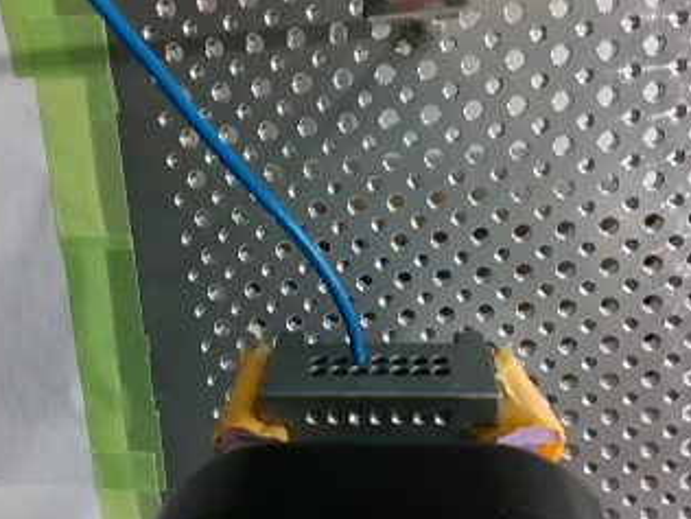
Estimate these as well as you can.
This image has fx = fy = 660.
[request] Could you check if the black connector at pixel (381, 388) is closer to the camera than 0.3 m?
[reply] yes
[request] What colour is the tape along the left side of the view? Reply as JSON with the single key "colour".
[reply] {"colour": "green"}
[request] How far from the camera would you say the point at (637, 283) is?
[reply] In camera coordinates, the point at (637, 283) has a depth of 0.319 m.
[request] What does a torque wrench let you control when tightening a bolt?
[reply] How tightly it is turned
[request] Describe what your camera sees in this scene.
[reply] A shiny metal surface covered in rows of round holes fills most of the view, with strips of green tape along the left side. A blue cable runs down from the upper left into a dark grey block with rows of holes. The block is at the bottom, between two gripper fingers wrapped in yellow-orange material.
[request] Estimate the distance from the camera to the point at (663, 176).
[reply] Along the camera's viewing axis, the point at (663, 176) is 0.306 m out.
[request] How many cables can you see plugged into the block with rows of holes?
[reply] There is one cable plugged into the block.
